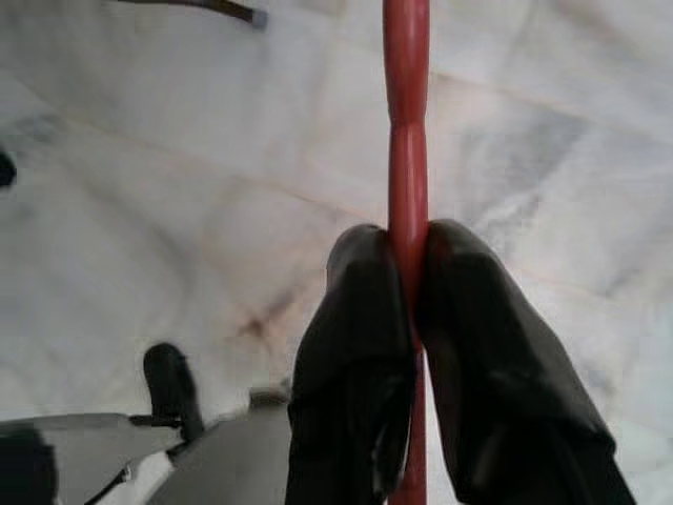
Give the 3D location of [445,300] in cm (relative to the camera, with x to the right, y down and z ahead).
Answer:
(1.7, 0.9, 6.8)

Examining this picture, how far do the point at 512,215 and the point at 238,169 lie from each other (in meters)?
0.439

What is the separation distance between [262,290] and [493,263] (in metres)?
0.603

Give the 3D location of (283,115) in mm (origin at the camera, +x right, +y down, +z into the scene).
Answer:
(-91, -211, 684)

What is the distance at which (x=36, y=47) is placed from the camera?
88.0 centimetres

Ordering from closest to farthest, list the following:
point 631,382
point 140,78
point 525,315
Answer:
point 525,315 → point 631,382 → point 140,78

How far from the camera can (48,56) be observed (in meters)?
0.878

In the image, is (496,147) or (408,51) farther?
(496,147)

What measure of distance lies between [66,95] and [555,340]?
105.2cm

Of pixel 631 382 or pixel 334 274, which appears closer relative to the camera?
pixel 334 274

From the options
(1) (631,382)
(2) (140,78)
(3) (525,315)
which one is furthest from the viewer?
(2) (140,78)

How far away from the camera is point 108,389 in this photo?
2.203 ft

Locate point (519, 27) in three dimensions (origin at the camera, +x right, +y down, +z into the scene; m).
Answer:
(0.277, -0.338, 0.658)

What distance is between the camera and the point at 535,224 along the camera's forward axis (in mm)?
651

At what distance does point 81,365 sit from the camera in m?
0.682

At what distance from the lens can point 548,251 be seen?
64.9 centimetres

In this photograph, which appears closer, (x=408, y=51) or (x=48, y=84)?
(x=408, y=51)

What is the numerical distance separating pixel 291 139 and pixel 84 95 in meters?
0.500

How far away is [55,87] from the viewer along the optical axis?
2.867 feet

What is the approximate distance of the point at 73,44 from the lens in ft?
2.871

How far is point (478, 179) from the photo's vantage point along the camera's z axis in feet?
2.162

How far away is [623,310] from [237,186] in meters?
0.624
